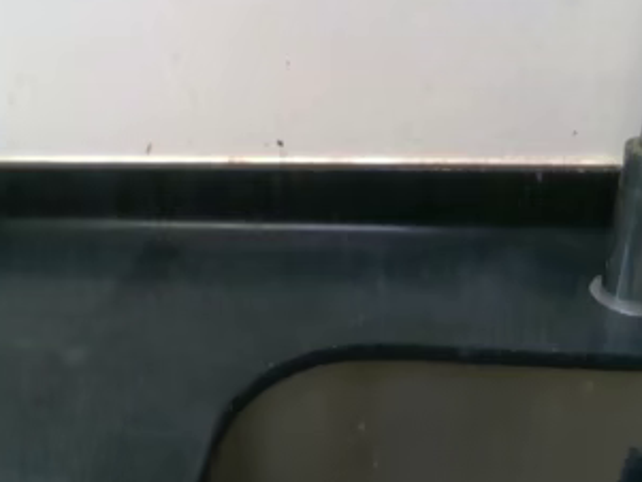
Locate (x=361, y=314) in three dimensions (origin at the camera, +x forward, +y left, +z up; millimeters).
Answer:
(406, -23, -42)

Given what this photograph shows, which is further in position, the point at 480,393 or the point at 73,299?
the point at 73,299

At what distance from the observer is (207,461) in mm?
314

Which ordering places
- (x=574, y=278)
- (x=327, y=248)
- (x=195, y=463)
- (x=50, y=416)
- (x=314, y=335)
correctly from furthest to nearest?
(x=327, y=248) → (x=574, y=278) → (x=314, y=335) → (x=50, y=416) → (x=195, y=463)

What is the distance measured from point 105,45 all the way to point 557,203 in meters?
0.329

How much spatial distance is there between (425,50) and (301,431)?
10.21 inches

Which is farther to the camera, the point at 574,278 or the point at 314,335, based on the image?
the point at 574,278

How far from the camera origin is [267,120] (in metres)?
0.490

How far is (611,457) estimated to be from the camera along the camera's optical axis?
32.0cm

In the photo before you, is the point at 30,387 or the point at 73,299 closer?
the point at 30,387

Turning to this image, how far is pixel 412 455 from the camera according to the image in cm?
32.2

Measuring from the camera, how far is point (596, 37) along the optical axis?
44.2 centimetres

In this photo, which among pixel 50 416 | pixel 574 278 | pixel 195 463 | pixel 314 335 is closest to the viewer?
pixel 195 463

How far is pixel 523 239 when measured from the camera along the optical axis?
0.474 meters

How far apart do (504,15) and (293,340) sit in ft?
0.790

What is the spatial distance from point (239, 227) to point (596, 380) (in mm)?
259

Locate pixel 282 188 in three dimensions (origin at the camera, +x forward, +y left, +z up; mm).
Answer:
(498, 28, 37)

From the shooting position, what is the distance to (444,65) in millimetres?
460

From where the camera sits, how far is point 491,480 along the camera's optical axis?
30.9cm

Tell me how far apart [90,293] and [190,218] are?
4.13 inches

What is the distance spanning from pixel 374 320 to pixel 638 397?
137 millimetres

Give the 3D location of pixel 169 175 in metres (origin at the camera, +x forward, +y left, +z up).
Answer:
(0.503, 0.111, 0.048)

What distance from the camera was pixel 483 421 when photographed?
0.338 meters
